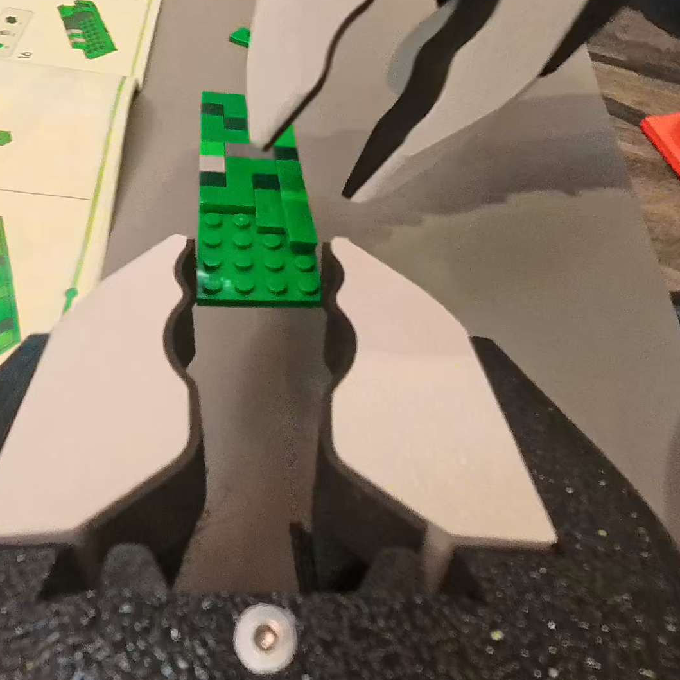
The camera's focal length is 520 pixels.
Query: So is pixel (177, 648) further from the camera than 3 cm, would you say? Write 1 for yes and 0 for no.
Result: 1
Query: Please compute the straight-line distance between the long green plate at (260, 249) and pixel (518, 291).
Result: The long green plate at (260, 249) and pixel (518, 291) are 14.7 cm apart.
Query: Any idea how far pixel (489, 257) is from pixel (177, 648)?
Result: From pixel (489, 257) to pixel (177, 648) it is 22.8 cm.
Query: What is the distance between the camera and the long green plate at (260, 249)?
Result: The range from the camera to the long green plate at (260, 249) is 13.6 cm.
Query: How far is pixel (84, 273) from me, looking through this camera?
Result: The estimated depth of pixel (84, 273) from the camera is 18.5 cm.
